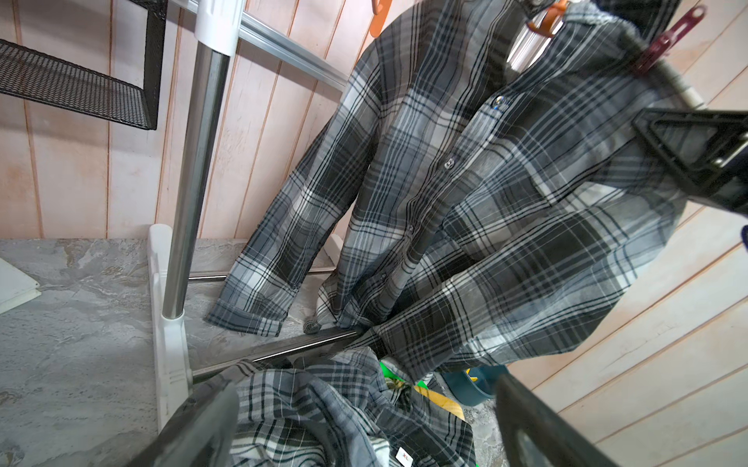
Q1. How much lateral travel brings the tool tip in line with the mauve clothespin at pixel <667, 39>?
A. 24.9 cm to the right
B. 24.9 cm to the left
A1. A.

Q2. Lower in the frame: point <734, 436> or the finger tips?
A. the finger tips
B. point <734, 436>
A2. B.

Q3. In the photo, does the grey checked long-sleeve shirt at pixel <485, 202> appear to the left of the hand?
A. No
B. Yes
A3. A.

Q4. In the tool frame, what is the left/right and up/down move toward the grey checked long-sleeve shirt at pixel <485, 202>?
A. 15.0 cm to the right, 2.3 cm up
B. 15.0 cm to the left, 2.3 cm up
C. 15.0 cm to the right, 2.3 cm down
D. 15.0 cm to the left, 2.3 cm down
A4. C.

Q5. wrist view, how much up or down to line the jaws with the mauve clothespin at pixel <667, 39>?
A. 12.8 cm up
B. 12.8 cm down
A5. A.

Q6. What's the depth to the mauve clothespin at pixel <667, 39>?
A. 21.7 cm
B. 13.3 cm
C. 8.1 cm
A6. A.

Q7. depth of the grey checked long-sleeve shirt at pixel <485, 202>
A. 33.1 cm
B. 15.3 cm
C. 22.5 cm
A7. A.

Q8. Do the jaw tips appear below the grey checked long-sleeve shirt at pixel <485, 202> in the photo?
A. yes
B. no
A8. A.

